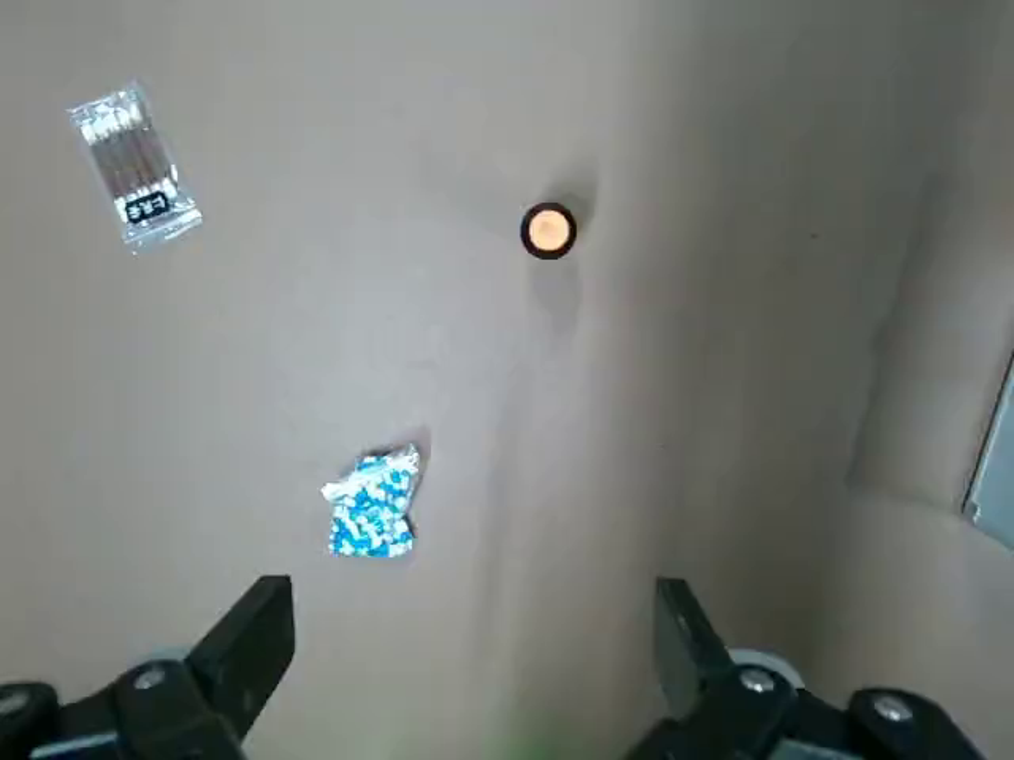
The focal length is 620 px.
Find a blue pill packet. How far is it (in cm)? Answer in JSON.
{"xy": [374, 502], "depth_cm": 60.3}
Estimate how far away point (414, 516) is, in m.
0.62
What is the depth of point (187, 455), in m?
0.61
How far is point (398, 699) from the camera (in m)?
0.67
